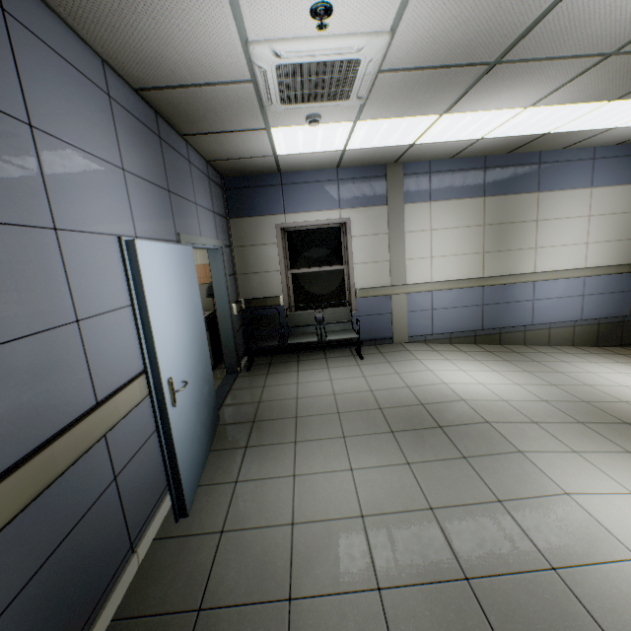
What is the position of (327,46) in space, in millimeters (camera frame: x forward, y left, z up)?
(2170, -85, 1848)

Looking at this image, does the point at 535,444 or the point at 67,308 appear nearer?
the point at 67,308

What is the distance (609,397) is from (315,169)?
535 centimetres

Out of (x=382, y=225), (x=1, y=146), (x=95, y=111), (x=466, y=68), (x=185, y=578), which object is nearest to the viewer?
(x=1, y=146)

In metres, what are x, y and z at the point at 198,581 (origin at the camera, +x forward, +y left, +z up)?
(1.90, 0.70, -1.60)

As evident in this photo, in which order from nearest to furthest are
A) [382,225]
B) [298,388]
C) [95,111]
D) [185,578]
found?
[185,578] → [95,111] → [298,388] → [382,225]

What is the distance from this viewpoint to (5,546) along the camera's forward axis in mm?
1225

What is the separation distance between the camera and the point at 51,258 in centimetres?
158

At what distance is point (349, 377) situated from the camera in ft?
15.6

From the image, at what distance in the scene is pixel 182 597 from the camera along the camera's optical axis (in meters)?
1.81

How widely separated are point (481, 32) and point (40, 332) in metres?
3.31

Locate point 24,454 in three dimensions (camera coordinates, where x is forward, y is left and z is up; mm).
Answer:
(1338, 1235, -587)

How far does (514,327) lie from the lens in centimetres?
624

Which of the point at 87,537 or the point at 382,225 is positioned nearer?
the point at 87,537

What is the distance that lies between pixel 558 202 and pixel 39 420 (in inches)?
302

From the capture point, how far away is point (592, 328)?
20.7ft

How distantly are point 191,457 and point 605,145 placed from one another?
317 inches

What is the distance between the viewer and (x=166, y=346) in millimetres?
2285

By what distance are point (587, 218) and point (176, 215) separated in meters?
7.08

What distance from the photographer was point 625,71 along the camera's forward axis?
2980mm

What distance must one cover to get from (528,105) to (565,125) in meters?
1.32

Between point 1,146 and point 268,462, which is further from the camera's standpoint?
point 268,462

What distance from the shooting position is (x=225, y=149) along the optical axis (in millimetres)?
4105
